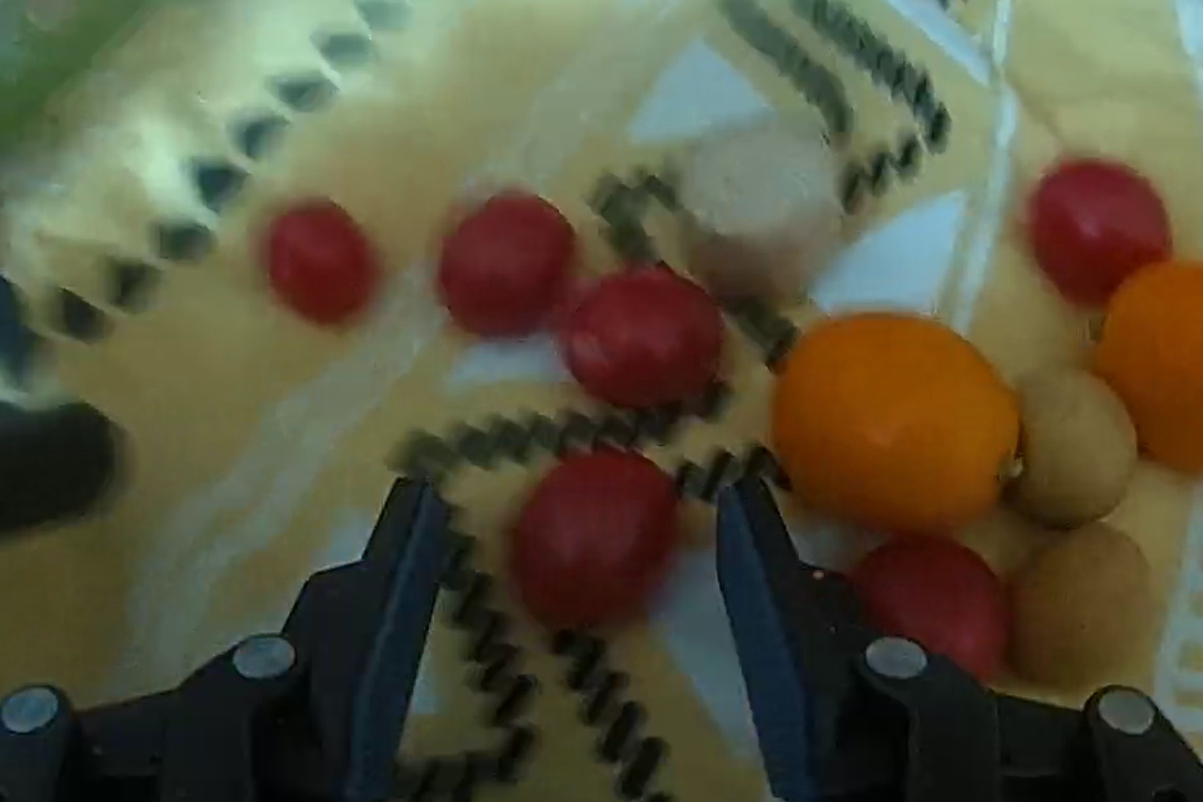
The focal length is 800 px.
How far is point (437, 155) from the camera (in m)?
0.184
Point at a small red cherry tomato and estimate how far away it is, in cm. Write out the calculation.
Pixel: (594, 536)
Endpoints: (557, 627), (627, 450)
Size in the image = sqrt((627 - 557)^2 + (627 - 450)^2) = 190 px
Real size: about 2.9 cm
Distance from the camera = focal length * real size / size in the image = 800 * 2.9 / 190 = 12.2 cm
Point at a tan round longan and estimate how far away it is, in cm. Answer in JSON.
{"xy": [1083, 604], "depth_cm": 9.2}
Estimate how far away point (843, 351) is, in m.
0.115
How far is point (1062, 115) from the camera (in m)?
0.150
